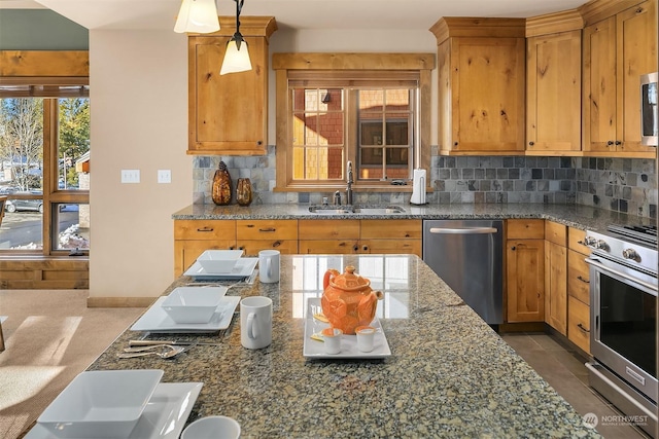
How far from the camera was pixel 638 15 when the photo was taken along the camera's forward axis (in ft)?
10.0

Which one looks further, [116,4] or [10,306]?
[10,306]

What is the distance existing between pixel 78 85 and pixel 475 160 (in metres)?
3.78

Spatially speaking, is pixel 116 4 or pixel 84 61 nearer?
pixel 116 4

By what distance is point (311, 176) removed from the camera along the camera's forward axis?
452 centimetres

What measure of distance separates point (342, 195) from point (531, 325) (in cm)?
183

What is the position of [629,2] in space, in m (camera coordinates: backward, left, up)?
(-3.15, -1.87, 1.36)

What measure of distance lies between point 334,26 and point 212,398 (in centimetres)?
375

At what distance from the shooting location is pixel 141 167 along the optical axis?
438 cm

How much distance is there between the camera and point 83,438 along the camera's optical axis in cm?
83

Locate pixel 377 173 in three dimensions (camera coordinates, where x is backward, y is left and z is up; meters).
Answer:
(-4.52, -0.43, 0.41)

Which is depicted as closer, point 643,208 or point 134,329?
point 134,329

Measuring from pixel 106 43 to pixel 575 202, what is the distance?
424 centimetres

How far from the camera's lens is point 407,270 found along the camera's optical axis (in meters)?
2.08

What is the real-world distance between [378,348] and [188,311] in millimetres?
526

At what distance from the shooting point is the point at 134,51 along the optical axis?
14.1 feet

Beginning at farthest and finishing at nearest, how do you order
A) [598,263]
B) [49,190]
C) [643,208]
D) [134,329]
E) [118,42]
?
[49,190] > [118,42] > [643,208] > [598,263] > [134,329]

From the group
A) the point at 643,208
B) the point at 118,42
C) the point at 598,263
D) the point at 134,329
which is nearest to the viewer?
the point at 134,329

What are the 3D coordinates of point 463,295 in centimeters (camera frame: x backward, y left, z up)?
(-372, -99, -56)

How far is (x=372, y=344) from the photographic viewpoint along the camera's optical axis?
1.19 m

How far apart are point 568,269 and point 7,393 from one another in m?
3.46

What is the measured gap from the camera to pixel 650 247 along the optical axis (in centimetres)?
241

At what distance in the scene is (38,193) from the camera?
17.0ft
